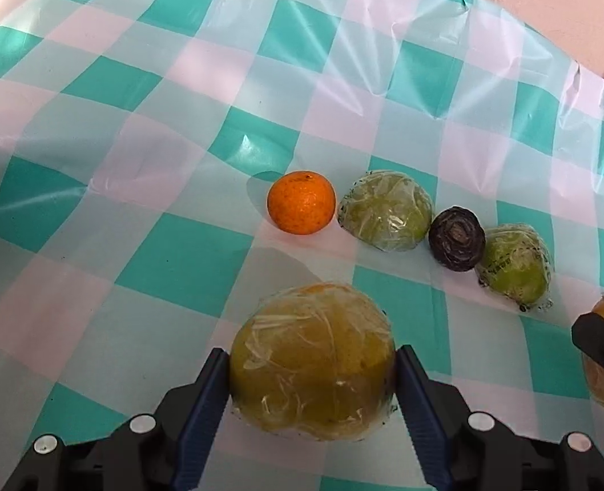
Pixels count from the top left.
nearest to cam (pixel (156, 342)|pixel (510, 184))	pixel (156, 342)
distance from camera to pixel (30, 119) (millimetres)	154
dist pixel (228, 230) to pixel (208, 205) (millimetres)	24
